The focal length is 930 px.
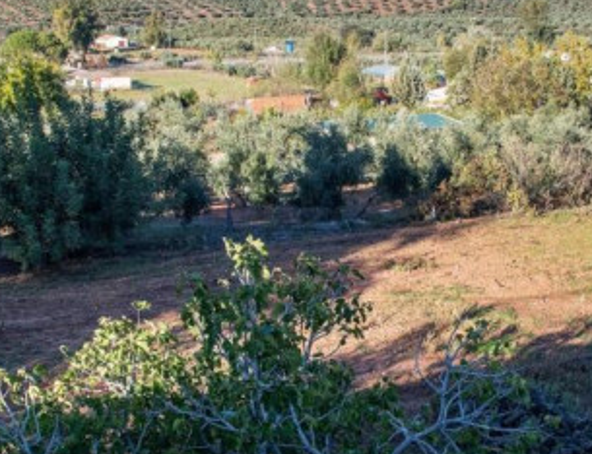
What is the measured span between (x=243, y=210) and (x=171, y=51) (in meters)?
45.8

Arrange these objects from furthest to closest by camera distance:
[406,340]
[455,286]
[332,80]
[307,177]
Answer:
[332,80]
[307,177]
[455,286]
[406,340]

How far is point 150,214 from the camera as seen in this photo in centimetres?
2372

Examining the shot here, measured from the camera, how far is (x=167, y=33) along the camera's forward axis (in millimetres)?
70944

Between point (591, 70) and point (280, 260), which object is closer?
point (280, 260)

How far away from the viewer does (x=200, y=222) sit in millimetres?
24953

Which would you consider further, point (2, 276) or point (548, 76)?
point (548, 76)

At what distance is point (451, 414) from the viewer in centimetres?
808

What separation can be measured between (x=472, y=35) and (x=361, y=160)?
102ft

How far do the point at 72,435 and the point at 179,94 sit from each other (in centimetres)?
4430

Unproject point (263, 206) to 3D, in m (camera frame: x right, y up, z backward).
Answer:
(-0.87, 0.54, -25.62)

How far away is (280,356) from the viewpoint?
5161 mm

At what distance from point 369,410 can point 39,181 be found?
14215mm

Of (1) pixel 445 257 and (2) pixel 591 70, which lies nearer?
(1) pixel 445 257

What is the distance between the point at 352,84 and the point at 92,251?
30463 mm

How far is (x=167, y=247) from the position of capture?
20439 millimetres

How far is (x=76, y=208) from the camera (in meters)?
18.2

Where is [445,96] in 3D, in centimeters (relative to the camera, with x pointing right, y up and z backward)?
(772, 677, -4799)

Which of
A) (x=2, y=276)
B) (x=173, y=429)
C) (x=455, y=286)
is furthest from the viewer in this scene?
(x=2, y=276)

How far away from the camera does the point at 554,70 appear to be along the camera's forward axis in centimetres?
3142

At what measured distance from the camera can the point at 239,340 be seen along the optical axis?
5253 millimetres

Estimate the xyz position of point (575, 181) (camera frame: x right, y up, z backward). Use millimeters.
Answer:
(6738, 1114, -22027)

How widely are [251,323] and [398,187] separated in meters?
19.4
